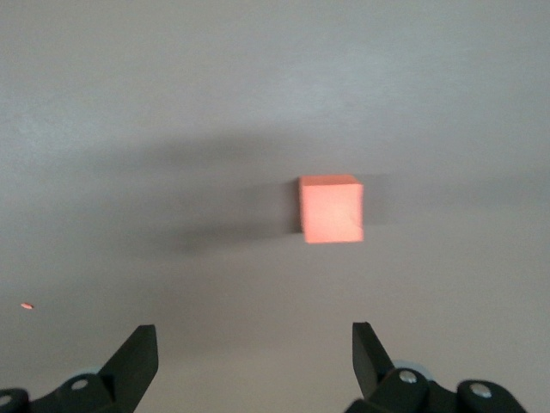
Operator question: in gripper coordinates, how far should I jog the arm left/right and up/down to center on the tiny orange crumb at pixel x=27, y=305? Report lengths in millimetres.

331 mm to the left; 108 mm down.

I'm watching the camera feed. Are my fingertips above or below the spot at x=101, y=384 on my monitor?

Above.

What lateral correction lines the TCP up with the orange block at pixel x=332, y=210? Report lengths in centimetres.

7.1 cm to the right.

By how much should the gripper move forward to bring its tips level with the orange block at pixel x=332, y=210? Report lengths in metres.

Roughly 0.193 m.

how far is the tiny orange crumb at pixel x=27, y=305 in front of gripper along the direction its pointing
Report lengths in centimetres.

Roughly 28.3 cm.

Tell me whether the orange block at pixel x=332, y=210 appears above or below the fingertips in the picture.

Above.

